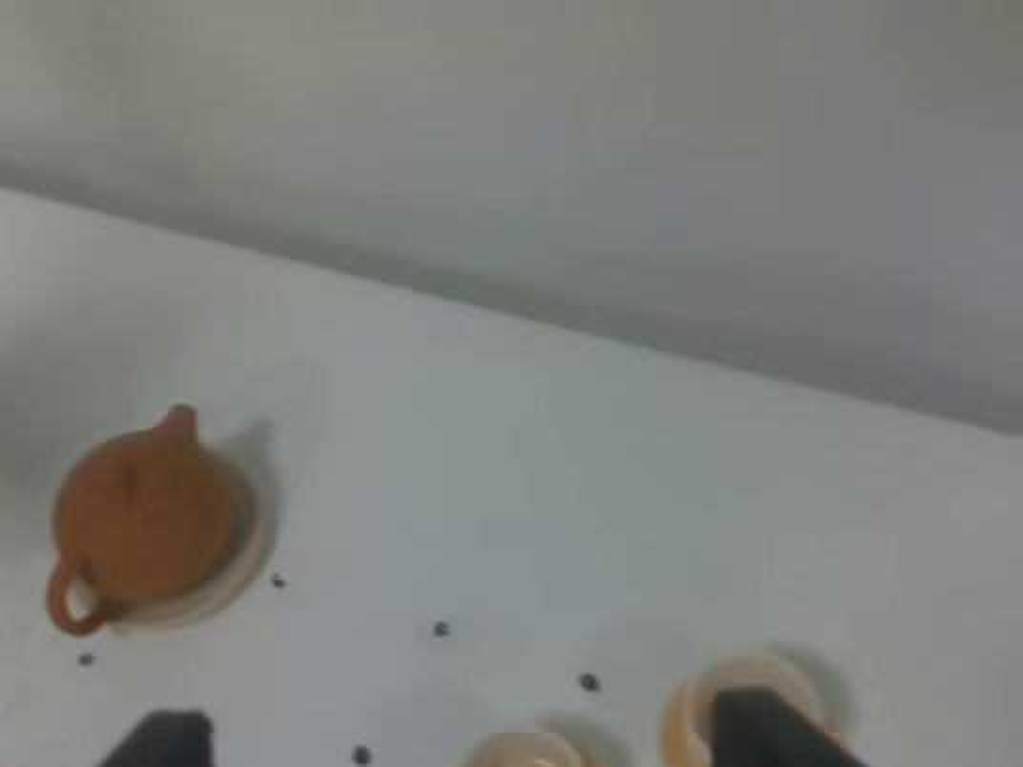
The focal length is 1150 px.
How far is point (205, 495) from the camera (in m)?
0.588
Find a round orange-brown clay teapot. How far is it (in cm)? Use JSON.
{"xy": [147, 514], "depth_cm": 56.8}
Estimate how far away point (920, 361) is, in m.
0.619
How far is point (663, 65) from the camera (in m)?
0.534
